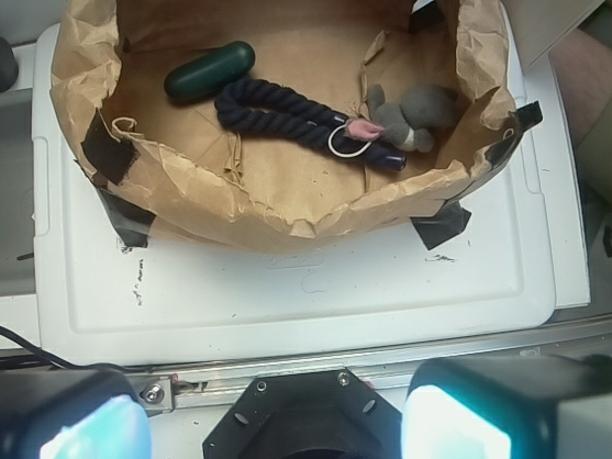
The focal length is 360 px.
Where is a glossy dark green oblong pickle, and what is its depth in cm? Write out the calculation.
Pixel: (224, 65)
Edge pixels: (167, 94), (253, 51)
Span in pixels = √((253 - 167)² + (94 - 51)²) = 96 px
Actual span ≈ 7.4 cm
Distance = focal length × actual span / span in pixels = 360 × 7.4 / 96 = 27.8 cm
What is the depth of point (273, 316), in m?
0.278
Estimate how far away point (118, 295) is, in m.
0.283
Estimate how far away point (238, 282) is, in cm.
28.1
